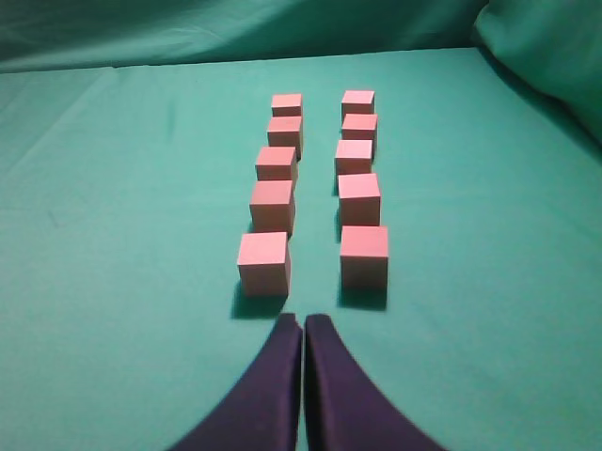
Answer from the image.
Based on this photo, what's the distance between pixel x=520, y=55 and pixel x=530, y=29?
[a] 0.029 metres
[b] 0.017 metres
a
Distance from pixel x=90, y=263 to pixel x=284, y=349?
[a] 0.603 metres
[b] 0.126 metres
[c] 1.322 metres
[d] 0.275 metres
d
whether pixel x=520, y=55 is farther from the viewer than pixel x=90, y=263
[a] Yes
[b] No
a
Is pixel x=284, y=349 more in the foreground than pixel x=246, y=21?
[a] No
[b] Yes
b
